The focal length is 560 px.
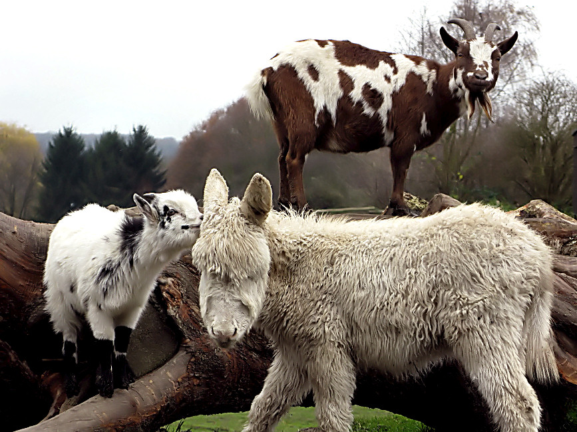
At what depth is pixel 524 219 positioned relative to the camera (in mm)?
6418

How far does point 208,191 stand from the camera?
11.9 feet

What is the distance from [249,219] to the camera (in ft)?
11.4

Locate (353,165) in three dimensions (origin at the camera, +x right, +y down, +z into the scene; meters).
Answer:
(1.55, -1.19, 13.34)

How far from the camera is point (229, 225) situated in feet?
11.1

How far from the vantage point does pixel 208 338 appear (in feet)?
16.6

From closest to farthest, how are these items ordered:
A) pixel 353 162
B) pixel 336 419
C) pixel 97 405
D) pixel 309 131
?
1. pixel 336 419
2. pixel 97 405
3. pixel 309 131
4. pixel 353 162

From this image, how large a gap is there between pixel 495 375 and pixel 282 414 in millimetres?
1458

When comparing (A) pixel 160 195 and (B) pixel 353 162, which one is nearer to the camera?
(A) pixel 160 195

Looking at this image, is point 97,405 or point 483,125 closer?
point 97,405

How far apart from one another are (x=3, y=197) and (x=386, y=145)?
1243cm

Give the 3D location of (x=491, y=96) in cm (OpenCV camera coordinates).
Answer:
(619, -367, 1712)

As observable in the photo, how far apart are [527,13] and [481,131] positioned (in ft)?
13.1

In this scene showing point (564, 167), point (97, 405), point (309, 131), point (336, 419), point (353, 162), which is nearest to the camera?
point (336, 419)

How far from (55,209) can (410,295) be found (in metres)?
13.9

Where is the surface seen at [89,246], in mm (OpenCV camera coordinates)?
(-1497, 233, 4223)

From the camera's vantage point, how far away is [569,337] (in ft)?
17.3

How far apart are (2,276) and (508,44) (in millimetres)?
5590

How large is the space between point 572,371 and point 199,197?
411 inches

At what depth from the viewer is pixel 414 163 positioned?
17141mm

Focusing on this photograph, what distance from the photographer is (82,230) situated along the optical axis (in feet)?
14.5

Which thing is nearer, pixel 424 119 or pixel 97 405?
pixel 97 405

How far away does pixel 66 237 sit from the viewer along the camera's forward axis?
4480mm
